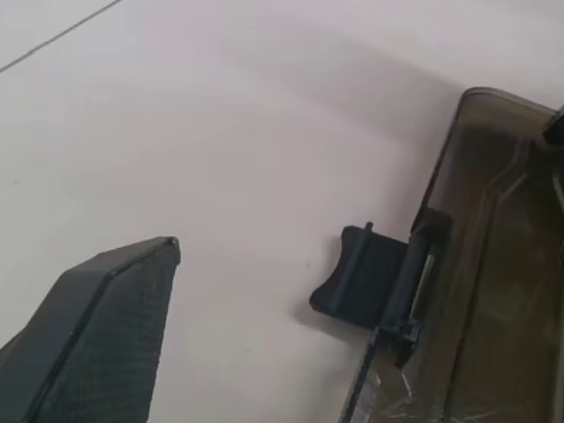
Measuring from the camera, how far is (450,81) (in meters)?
0.246

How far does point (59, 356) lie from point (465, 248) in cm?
14.1

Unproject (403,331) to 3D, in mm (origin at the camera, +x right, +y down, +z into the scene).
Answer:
(33, 33, 152)

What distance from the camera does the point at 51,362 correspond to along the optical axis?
6.3cm

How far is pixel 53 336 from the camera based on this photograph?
0.218 feet

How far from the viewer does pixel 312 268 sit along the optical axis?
0.174 m

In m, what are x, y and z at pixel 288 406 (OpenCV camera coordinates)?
(0.002, 0.051, 0.146)

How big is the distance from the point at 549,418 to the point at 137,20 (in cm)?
22.7

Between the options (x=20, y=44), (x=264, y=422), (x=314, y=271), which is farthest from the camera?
(x=20, y=44)

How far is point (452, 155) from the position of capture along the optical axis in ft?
0.668

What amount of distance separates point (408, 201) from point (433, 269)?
3.4 cm

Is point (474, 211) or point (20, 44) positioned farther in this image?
point (20, 44)

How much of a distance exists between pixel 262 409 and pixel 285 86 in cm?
13.6

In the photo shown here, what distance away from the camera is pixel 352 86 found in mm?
238

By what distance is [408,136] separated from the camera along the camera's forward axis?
0.220 meters

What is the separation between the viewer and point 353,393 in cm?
14.7

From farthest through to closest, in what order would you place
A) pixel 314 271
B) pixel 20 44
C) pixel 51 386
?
pixel 20 44 → pixel 314 271 → pixel 51 386

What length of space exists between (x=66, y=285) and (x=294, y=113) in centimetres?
15.8

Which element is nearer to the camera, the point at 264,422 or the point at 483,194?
the point at 264,422

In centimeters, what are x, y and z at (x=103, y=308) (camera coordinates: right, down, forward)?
(-2.2, 1.2, 7.2)

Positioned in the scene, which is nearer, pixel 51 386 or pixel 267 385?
pixel 51 386

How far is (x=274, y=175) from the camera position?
0.199 m

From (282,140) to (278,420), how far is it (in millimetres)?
106
